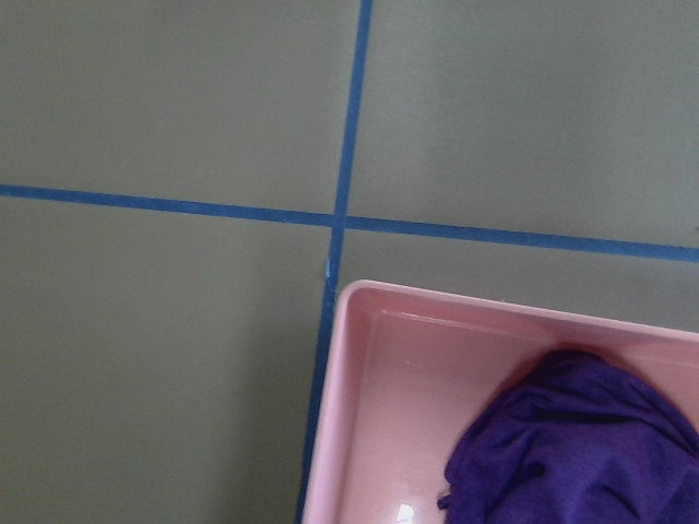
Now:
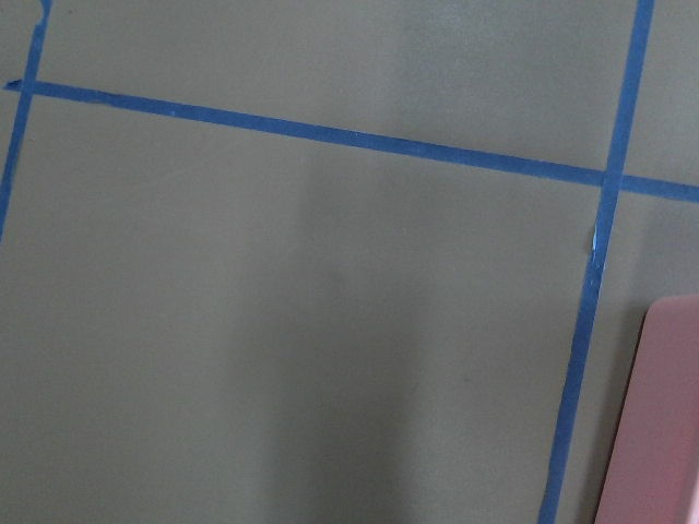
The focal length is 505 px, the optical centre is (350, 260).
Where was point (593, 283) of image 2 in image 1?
[329, 304]
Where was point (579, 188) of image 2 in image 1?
[314, 229]
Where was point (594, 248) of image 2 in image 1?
[328, 276]
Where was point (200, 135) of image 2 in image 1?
[28, 212]
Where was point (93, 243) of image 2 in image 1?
out of view
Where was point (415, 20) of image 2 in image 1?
[189, 112]
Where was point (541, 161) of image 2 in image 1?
[285, 210]
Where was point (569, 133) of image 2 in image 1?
[305, 188]
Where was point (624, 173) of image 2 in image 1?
[346, 214]
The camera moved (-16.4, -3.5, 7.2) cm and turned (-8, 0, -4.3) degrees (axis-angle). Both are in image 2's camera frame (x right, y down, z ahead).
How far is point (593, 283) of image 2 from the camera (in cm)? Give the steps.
Match in image 1: (329, 304)
Lens distortion: small
With the camera's turn undone = (329, 304) rotated by (8, 0, 4.3) degrees = (328, 232)
Disparity in x = 328 - 593 = -265 px
Pixels from centre = 328 - 350 = -22 px
Depth = (focal length × move right - pixels from centre × move ahead) / disparity = (505 × (-16.4) - (-22) × 7.2) / (-265) = (-8282 - (-158.4)) / (-265) = -8123.6 / (-265) = 30.7 cm
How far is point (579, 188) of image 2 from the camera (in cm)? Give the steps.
Match in image 1: (314, 229)
Lens distortion: small
With the camera's turn undone = (314, 229) rotated by (8, 0, 4.3) degrees = (318, 155)
Disparity in x = 318 - 579 = -261 px
Pixels from centre = 318 - 350 = -32 px
Depth = (focal length × move right - pixels from centre × move ahead) / disparity = (505 × (-16.4) - (-32) × 7.2) / (-261) = (-8282 - (-230.4)) / (-261) = -8051.6 / (-261) = 30.8 cm
